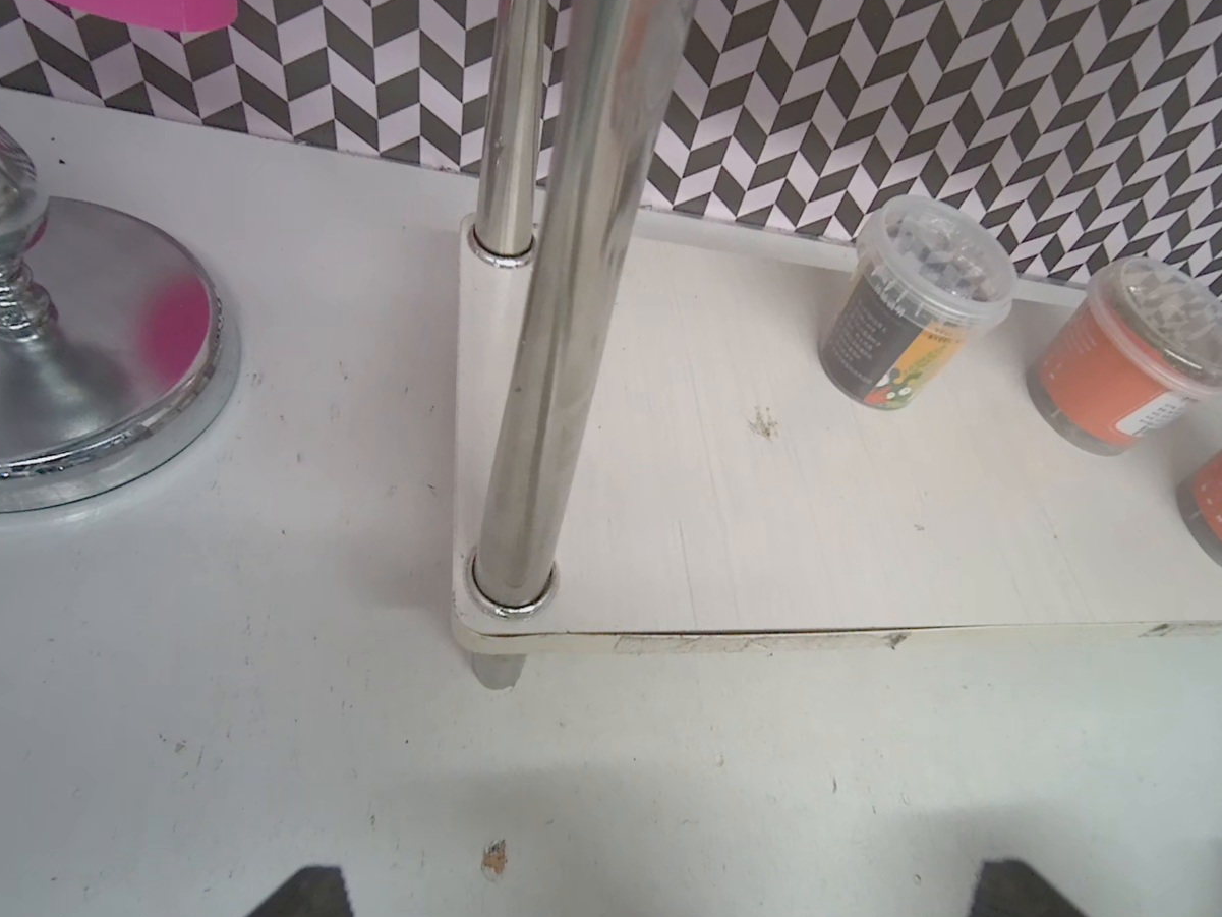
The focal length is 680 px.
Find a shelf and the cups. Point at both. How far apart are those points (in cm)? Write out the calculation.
Shelf: at (756, 492), depth: about 28.1 cm
Cups: at (914, 313), depth: about 28.0 cm
Difference across the image: about 9.4 cm
Depth difference = 28.1 - 28.0 = 0.1 cm
Total distance = sqrt(difference across the image^2 + depth difference^2) = sqrt(9.4^2 + 0.1^2) = 9.4 cm
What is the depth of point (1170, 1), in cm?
42.7
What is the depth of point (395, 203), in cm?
41.1
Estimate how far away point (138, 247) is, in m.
0.311
